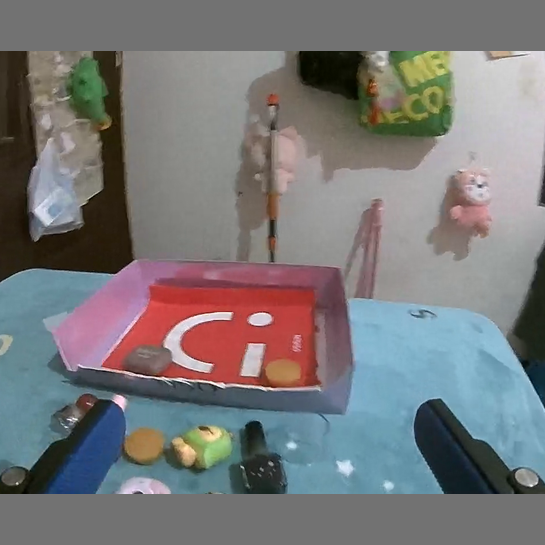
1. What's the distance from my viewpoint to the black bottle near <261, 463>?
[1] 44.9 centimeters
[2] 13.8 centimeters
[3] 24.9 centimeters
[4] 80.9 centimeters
3
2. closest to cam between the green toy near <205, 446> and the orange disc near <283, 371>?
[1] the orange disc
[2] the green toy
2
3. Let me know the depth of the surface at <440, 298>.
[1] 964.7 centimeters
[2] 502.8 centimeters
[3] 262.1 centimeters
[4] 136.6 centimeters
4
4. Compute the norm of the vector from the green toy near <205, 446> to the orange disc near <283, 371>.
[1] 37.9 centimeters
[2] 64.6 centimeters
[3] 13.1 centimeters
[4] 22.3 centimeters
3
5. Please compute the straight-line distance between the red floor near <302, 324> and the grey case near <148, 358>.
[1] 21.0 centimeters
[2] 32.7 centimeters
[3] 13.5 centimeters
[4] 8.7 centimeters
1
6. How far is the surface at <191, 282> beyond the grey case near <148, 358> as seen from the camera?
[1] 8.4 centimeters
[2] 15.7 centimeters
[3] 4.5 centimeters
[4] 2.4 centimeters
2
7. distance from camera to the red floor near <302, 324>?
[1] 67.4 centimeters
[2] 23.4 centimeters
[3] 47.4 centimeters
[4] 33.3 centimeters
3
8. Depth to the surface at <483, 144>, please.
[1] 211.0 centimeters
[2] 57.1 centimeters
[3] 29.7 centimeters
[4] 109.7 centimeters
4
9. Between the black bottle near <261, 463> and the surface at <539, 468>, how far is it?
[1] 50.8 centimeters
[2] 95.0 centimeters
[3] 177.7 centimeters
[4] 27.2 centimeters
4
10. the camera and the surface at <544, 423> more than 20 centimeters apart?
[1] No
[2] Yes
2
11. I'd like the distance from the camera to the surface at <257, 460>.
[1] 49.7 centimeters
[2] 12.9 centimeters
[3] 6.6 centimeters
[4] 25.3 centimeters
4
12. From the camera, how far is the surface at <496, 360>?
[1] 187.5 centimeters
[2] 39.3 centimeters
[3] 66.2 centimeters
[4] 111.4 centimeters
2
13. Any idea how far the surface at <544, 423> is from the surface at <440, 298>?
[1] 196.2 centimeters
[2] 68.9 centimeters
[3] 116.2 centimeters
3
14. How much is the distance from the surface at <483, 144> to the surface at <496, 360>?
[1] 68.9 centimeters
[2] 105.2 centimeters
2
